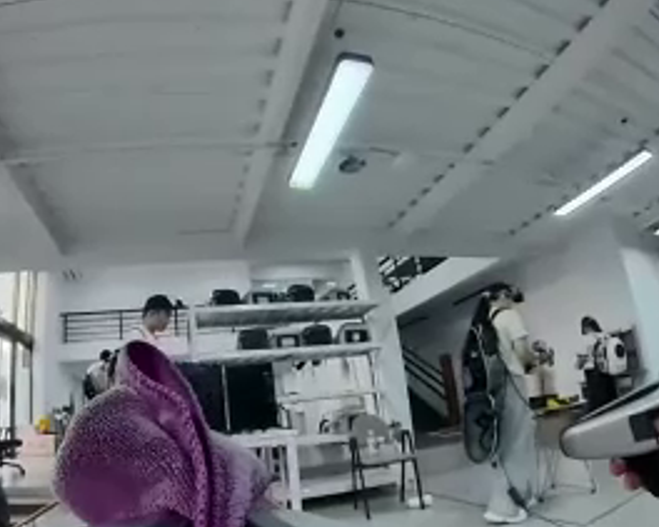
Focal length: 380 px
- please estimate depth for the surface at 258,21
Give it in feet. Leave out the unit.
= 6.5
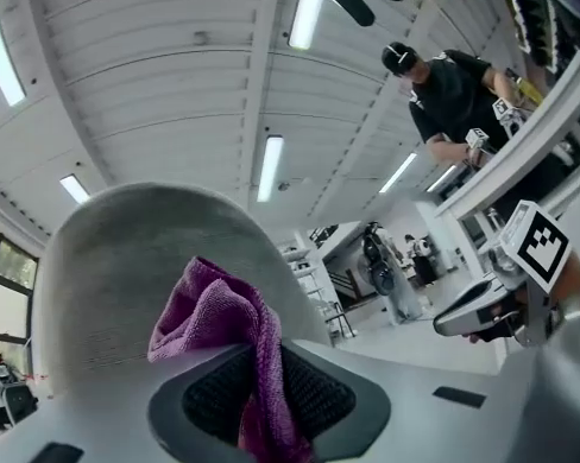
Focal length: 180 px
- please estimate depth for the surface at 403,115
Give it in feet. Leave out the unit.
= 9.4
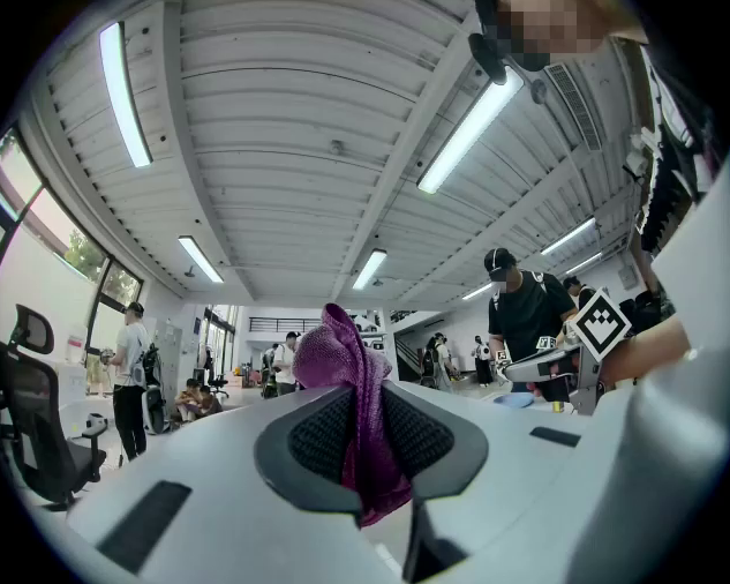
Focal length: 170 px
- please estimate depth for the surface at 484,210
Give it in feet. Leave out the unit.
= 6.9
